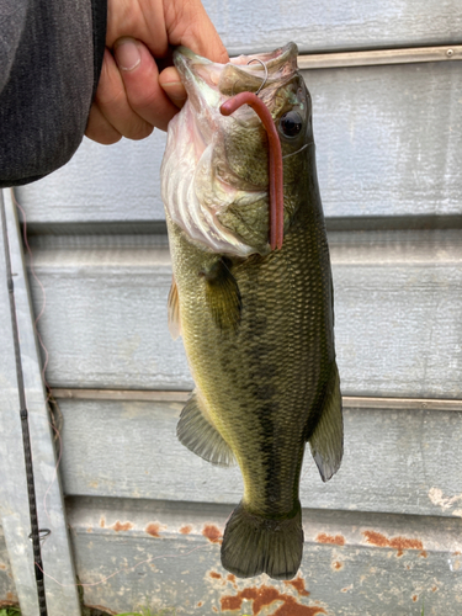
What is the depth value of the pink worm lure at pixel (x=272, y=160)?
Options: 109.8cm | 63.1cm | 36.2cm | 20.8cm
36.2cm
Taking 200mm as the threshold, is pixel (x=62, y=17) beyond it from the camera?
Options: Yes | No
Yes
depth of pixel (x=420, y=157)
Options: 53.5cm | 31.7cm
53.5cm
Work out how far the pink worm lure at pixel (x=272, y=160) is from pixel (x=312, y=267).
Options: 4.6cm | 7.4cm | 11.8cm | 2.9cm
7.4cm
